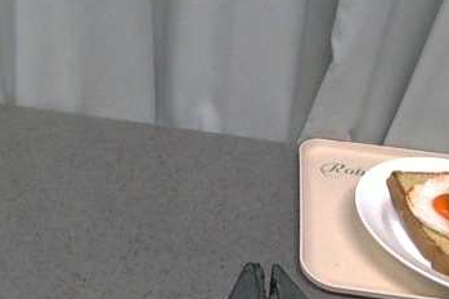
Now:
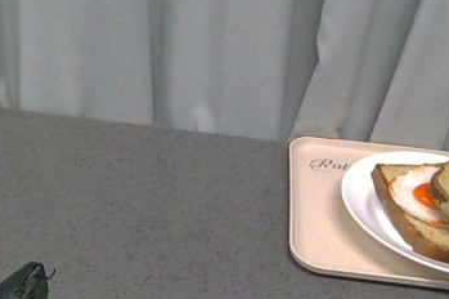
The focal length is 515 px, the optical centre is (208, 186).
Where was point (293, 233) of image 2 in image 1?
[304, 246]
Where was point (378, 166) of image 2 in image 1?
[395, 174]
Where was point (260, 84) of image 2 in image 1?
[269, 83]
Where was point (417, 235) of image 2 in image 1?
[436, 250]
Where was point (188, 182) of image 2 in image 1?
[191, 187]
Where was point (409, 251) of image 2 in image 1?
[428, 269]
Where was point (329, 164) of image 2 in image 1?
[342, 168]
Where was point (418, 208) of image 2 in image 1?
[438, 221]
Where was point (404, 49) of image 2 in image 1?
[424, 48]
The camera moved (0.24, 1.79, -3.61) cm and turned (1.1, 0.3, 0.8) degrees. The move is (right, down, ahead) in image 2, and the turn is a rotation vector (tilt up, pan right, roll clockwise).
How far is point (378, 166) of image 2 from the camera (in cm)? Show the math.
Match in image 1: (395, 174)
Lens distortion: small
Without the rotation = (395, 174) rotated by (-1.1, -0.3, -0.8) degrees = (392, 181)
Disparity in y = 181 − 166 = 15 px
Pixels from centre = 181 − 186 = -5 px
Depth = (focal length × move down − pixels from centre × move ahead) ÷ disparity = (515 × 1.79 − (-5) × (-3.61)) ÷ 15 = (921.85 − 18.05) ÷ 15 = 903.8 ÷ 15 = 60.3 cm
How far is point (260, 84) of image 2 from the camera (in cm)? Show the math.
Match in image 1: (269, 83)
Lens distortion: small
Without the rotation = (269, 83) rotated by (-1.1, -0.3, -0.8) degrees = (265, 92)
Disparity in y = 92 − 84 = 8 px, too small to triangulate
Estimated depth ≈ 67.7 cm
